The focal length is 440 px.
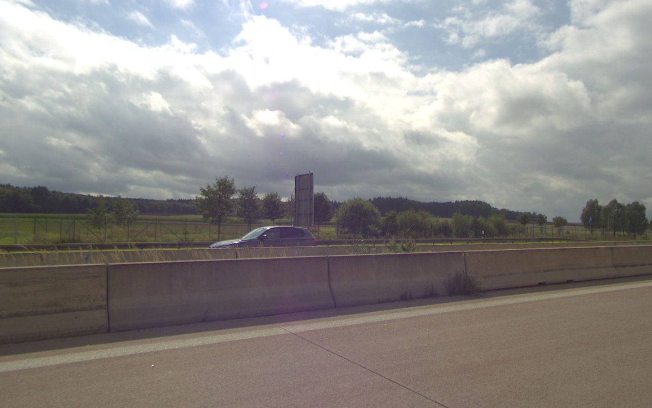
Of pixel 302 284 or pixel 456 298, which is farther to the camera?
pixel 456 298

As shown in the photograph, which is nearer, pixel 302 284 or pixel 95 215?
pixel 302 284

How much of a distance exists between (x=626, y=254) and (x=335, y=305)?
10.7 metres

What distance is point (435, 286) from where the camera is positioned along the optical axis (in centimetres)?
886

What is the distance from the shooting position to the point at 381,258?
8269 mm

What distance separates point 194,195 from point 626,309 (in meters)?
52.5

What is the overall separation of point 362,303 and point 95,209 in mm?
44375

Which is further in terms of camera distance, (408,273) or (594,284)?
(594,284)

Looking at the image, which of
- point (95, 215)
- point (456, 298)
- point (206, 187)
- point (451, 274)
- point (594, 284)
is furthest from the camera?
point (206, 187)

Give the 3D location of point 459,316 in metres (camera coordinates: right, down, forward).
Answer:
(2.03, 1.64, 6.91)

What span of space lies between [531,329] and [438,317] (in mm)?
1229

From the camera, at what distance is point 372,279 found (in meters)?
8.06

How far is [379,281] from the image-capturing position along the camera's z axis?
806 cm

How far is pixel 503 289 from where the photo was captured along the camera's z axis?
367 inches

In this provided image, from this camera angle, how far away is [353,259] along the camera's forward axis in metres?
7.87

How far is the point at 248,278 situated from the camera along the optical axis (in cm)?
669

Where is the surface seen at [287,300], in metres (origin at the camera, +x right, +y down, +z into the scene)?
(-0.61, 1.44, 6.86)

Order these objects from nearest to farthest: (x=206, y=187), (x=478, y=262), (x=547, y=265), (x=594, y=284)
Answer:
(x=478, y=262) → (x=594, y=284) → (x=547, y=265) → (x=206, y=187)

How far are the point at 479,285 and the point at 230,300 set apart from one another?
5248 millimetres

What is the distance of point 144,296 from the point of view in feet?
18.9

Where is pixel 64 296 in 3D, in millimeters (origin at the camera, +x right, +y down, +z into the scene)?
(-3226, 1097, 5198)

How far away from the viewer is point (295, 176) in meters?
32.7

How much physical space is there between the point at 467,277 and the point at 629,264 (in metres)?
7.29
